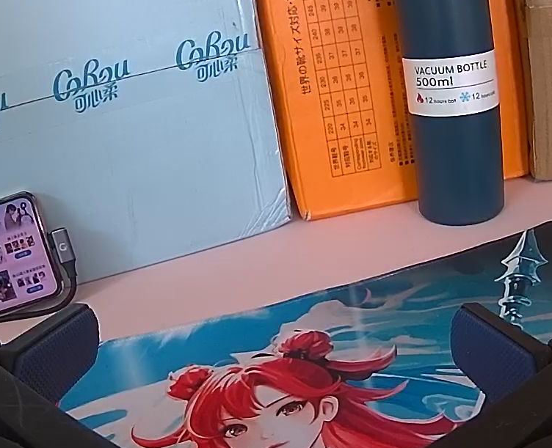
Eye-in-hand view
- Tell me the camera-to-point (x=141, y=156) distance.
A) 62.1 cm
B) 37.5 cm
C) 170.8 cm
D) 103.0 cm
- B
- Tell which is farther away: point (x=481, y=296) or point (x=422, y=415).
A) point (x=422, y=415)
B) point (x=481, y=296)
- B
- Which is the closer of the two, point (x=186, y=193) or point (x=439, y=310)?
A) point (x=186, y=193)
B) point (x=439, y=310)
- B
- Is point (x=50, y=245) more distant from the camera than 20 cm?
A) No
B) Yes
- B
